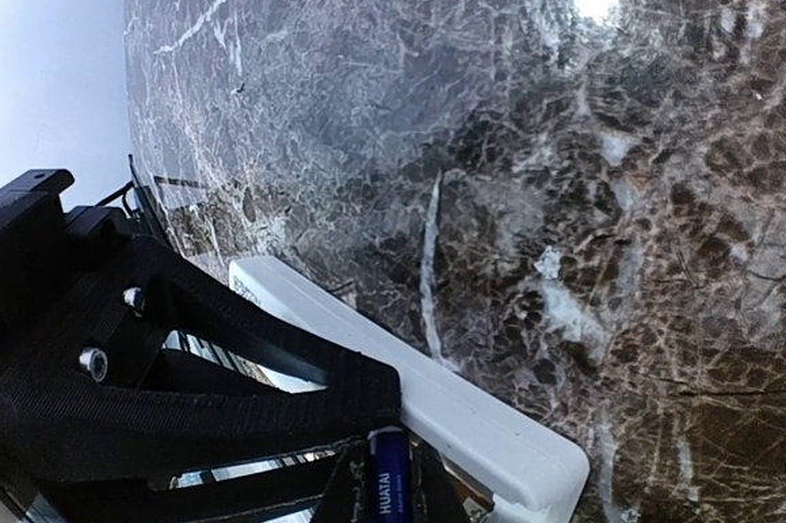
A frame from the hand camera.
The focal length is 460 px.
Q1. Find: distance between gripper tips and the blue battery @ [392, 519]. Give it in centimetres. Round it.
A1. 2

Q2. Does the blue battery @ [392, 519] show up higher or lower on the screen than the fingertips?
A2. lower

